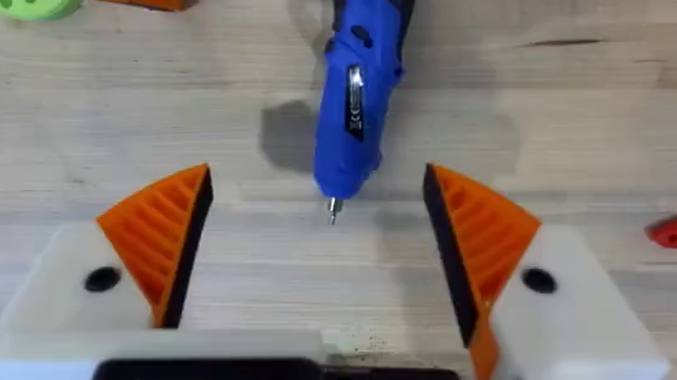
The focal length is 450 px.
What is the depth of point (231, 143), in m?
0.35
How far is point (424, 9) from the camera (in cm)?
32.2
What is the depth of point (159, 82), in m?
0.34
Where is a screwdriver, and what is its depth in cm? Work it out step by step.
Pixel: (362, 67)
Edge pixels: (325, 77), (394, 85)
Apparent size = sqrt((394 - 325)^2 + (85 - 77)^2) = 69 px
True size ≈ 4.6 cm
Depth = focal length * true size / apparent size = 450 * 4.6 / 69 = 30.0 cm
